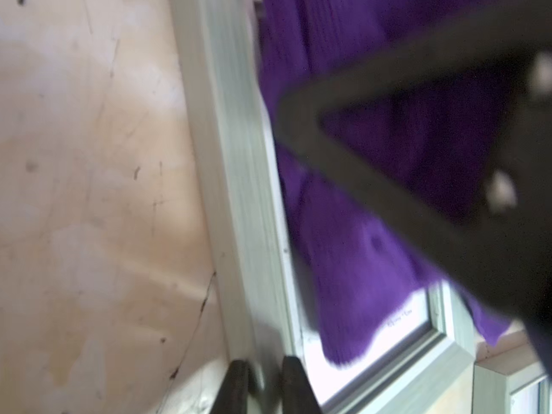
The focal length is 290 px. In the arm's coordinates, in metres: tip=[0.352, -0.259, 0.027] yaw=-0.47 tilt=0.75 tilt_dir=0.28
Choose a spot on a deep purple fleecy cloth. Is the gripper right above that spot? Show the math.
Deep purple fleecy cloth: pixel (342, 6)
Where the gripper would land: (260, 372)
Error right in the image ≈ 0.008 m
Error up in the image ≈ 0.102 m
Image right, in the arm's axes = (cos(yaw), sin(yaw)) = (cos(-0.47), sin(-0.47)) = (0.892, -0.453)
Image up, in the arm's axes = (-sin(yaw), cos(yaw)) = (0.453, 0.892)
Move = error right * image right + error up * image up = 0.008 * (0.892, -0.453) + 0.102 * (0.453, 0.892) = (0.053, 0.087) m
Target = tip + move = (0.352, -0.259) + (0.053, 0.087) = (0.405, -0.172) m
Distance to move = sqrt(0.053^2 + 0.087^2) = 0.102 m
Lined up (within 0.02 m)? 0.102 >= 0.02, so no
